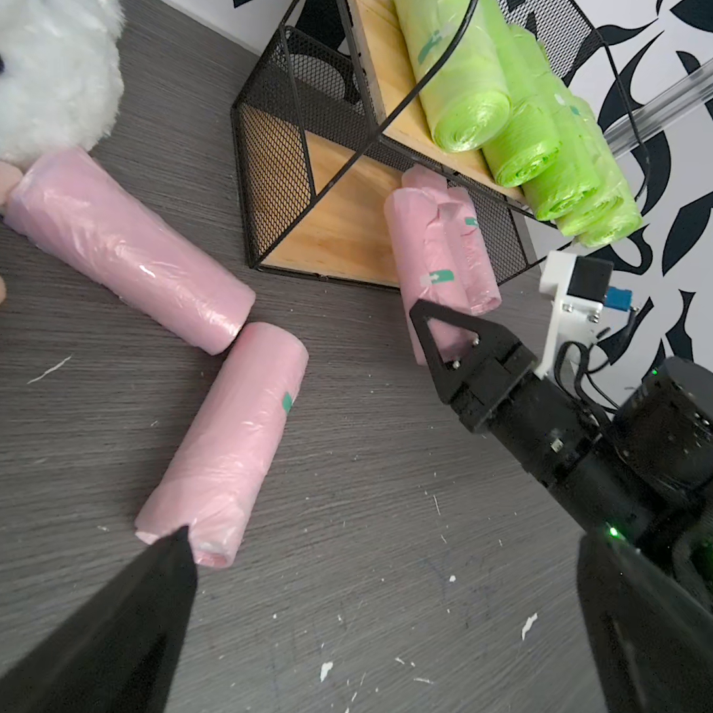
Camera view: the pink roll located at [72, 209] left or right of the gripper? left
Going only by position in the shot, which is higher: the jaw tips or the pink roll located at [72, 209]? the pink roll located at [72, 209]
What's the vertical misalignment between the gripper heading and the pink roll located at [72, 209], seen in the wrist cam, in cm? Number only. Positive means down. -2.8
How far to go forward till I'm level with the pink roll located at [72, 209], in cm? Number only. 17.4
